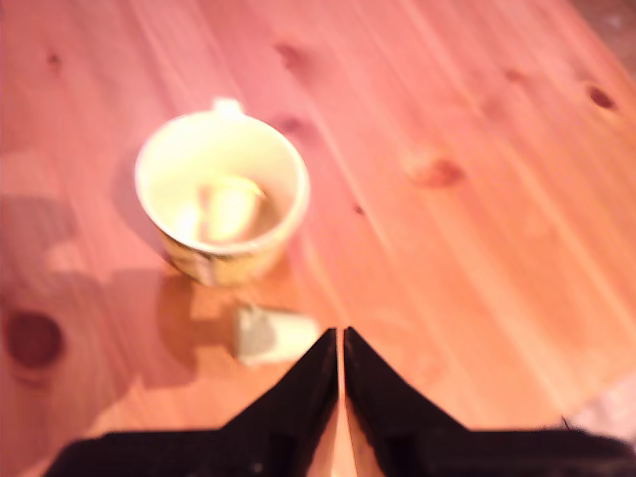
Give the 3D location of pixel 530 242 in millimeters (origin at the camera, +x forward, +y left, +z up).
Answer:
(338, -159, -3)

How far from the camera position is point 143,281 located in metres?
0.280

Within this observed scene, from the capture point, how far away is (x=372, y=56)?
1.275ft

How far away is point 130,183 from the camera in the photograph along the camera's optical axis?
1.001ft

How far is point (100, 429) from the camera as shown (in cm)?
24.4

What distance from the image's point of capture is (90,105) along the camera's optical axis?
324 millimetres

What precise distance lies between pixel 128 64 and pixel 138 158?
8.4cm

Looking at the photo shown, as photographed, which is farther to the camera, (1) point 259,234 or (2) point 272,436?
(1) point 259,234

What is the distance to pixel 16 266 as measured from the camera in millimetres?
271

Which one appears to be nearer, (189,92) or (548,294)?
(548,294)

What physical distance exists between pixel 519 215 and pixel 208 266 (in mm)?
241

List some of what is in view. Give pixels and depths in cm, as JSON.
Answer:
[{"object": "table", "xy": [478, 229], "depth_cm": 33.5}, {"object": "cup", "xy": [219, 198], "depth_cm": 27.2}, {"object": "capsule", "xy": [271, 334], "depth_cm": 25.1}]

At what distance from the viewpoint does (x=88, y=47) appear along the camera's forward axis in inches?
13.55

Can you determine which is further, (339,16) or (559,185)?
(339,16)

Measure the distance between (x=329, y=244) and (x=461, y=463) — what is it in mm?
258

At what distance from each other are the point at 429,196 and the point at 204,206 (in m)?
0.166

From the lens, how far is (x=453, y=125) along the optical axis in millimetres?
373

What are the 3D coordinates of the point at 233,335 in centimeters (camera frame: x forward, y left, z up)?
(27.5, 5.2, -5.9)
